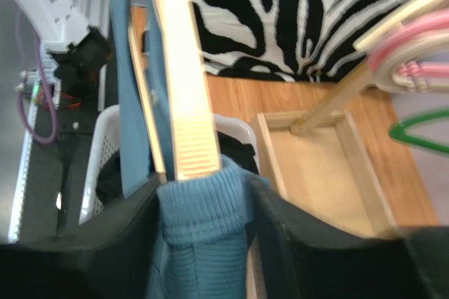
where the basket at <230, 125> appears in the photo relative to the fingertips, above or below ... above
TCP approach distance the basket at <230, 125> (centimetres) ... 28.2
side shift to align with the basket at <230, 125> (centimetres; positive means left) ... -4.1
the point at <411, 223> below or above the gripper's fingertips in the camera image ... below
